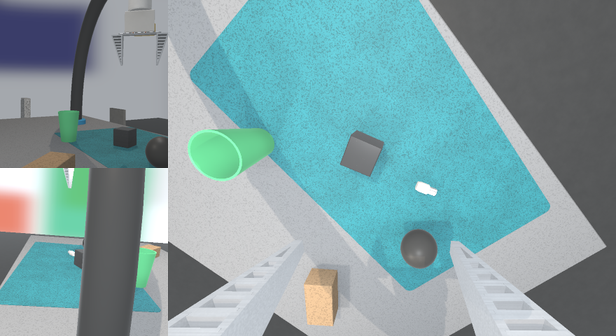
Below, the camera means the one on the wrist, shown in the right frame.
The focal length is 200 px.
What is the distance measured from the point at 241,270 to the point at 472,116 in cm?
55.9

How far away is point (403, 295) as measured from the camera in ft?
1.49

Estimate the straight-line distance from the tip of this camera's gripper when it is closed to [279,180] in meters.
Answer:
0.31

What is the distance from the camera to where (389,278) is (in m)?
0.44

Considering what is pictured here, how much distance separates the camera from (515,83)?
3.222ft

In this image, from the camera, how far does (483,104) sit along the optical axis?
322 mm

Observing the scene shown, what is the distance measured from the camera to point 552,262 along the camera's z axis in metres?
0.42

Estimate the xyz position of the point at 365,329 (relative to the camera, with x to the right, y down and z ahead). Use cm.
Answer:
(-6.5, 38.9, 49.0)

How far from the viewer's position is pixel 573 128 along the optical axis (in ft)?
3.43

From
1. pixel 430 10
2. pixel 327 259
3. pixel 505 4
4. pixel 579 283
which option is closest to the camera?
pixel 430 10

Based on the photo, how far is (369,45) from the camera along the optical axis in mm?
299

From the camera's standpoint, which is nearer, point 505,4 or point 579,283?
point 505,4

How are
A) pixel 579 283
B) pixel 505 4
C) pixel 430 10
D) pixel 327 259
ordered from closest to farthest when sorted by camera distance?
pixel 430 10 < pixel 327 259 < pixel 505 4 < pixel 579 283

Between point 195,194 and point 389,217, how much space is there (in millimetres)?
366

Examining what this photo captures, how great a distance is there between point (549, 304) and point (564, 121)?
4.168ft

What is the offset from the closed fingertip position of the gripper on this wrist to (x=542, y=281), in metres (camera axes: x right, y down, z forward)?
(0.328, 0.190, 0.304)

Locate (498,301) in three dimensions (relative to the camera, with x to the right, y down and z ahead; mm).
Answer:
(43, 54, 82)

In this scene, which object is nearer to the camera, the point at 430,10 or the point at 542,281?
the point at 430,10

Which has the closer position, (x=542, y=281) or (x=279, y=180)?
(x=279, y=180)

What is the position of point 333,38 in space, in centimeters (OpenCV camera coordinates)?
(-8.5, -18.9, 29.7)

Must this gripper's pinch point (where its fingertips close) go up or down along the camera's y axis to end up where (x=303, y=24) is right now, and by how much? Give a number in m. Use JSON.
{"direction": "up", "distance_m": 0.255}

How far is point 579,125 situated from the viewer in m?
1.04

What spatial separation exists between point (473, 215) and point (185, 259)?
1885 mm

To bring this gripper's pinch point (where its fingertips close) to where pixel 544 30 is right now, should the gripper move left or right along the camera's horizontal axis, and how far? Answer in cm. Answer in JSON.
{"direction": "right", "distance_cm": 68.8}

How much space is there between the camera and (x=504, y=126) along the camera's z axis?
332 mm

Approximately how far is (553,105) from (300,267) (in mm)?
1260

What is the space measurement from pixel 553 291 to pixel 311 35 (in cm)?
193.2
